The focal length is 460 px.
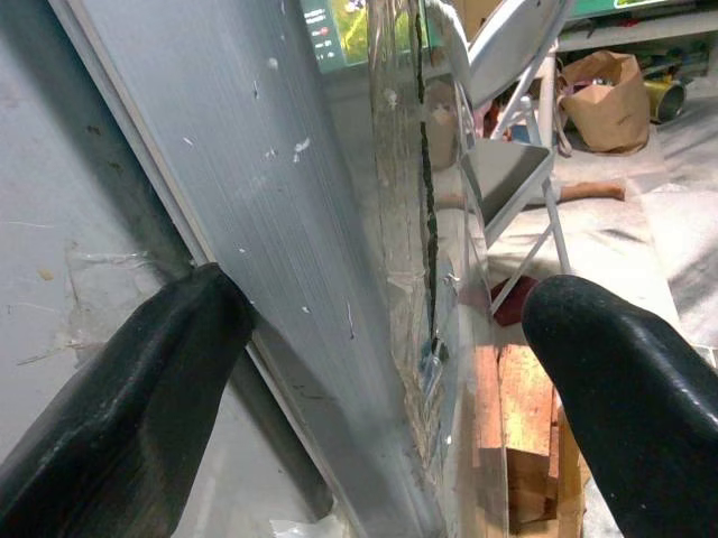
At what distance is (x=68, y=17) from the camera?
2.63 inches

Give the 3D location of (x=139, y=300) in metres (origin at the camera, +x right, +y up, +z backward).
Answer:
(-0.045, -0.007, -0.093)

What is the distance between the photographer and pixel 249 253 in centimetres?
8.2

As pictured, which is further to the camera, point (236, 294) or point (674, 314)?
point (674, 314)

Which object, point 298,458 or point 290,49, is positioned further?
point 298,458

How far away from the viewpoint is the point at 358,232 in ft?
0.274

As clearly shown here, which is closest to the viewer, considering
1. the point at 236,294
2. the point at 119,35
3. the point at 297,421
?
the point at 119,35

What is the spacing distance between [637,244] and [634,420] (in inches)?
50.61

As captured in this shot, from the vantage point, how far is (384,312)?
0.096 metres

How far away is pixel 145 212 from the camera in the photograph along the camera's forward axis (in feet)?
0.277

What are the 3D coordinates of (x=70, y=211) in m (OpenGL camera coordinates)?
(-0.054, 0.010, -0.083)

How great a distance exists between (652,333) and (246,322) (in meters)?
0.072

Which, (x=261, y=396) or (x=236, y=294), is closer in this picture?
(x=236, y=294)

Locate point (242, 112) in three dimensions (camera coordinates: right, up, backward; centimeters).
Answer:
(-1.8, 2.4, -7.0)

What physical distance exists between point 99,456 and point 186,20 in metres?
0.059

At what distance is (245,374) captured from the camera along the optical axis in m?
0.108

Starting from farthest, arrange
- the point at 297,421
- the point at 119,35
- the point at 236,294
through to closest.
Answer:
the point at 297,421 → the point at 236,294 → the point at 119,35

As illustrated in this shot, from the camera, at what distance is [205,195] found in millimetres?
77

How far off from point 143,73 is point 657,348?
87mm

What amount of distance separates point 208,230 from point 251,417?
5.7cm

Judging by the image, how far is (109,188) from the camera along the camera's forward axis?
0.082 meters

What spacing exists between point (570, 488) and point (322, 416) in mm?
799

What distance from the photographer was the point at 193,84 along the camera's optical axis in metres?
0.068
